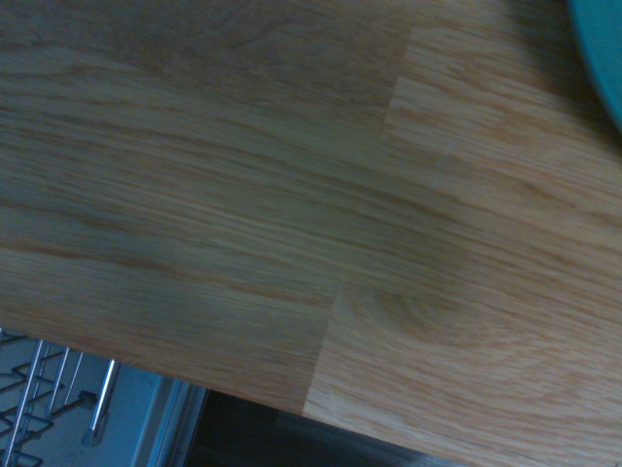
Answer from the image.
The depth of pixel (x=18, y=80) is 9 in.
